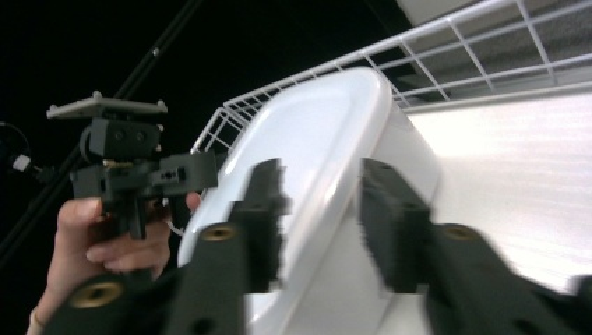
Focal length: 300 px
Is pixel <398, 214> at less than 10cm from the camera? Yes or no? Yes
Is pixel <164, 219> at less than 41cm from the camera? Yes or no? Yes
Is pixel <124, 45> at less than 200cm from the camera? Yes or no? Yes
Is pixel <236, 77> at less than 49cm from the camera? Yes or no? No
